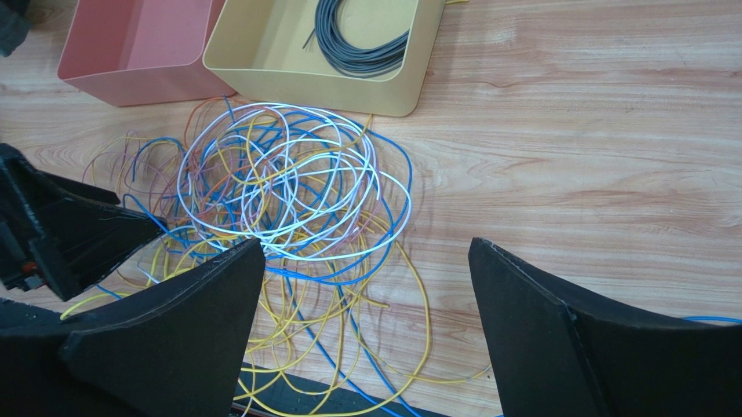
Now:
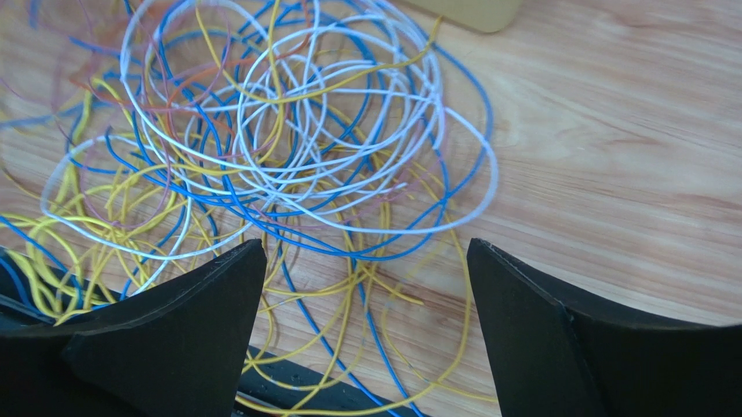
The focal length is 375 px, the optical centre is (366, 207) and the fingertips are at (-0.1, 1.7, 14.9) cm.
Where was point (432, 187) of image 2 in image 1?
[385, 228]
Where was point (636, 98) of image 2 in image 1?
[519, 133]
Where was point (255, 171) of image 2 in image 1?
[253, 234]
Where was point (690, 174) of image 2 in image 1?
[573, 176]
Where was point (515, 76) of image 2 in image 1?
[430, 139]
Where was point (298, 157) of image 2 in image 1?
[283, 219]
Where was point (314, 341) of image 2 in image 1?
[322, 360]
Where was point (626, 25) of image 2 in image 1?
[499, 87]
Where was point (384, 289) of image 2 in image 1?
[364, 309]
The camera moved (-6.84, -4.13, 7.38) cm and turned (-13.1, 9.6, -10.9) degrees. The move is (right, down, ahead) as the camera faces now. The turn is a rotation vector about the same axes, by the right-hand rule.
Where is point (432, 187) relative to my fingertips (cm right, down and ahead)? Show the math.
Same point in image 1: (385, 228)
Lens distortion: small
Without the rotation = (385, 228) rotated by (13.1, -9.6, 10.9) degrees = (326, 139)
Shift in x = 326 - 432 = -106 px
Pixels from centre = 326 - 366 = -40 px
Depth = (focal length * move right - pixels from centre * move ahead) / shift = (375 * (-6.84) - (-40) * 7.38) / (-106) = (-2565 - (-295.2)) / (-106) = -2269.8 / (-106) = 21.4 cm
Right of the camera = (x - centre x) * depth / focal length = (432 - 366) * 21.4 / 375 = 3.8 cm
Down from the camera = (y - centre y) * depth / focal length = (187 - 207) * 21.4 / 375 = -1.1 cm
Offset = (right, down, depth) - fingertips = (3.8, -1.1, 21.4) - (-0.1, 1.7, 14.9) = (3.9, -2.8, 6.5) cm
Between the fingers? no
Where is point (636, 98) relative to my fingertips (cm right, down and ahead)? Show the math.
Same point in image 1: (519, 133)
Lens distortion: small
Without the rotation = (519, 133) rotated by (13.1, -9.6, 10.9) degrees = (476, 71)
Shift in x = 476 - 636 = -160 px
Pixels from centre = 476 - 366 = 110 px
Depth = (focal length * move right - pixels from centre * move ahead) / shift = (375 * (-6.84) - 110 * 7.38) / (-160) = (-2565 - 811.8) / (-160) = -3376.8 / (-160) = 21.1 cm
Right of the camera: about 15.4 cm
Down from the camera: about -6.2 cm
Offset = (right, down, depth) - fingertips = (15.4, -6.2, 21.1) - (-0.1, 1.7, 14.9) = (15.5, -7.9, 6.2) cm
Between the fingers? no
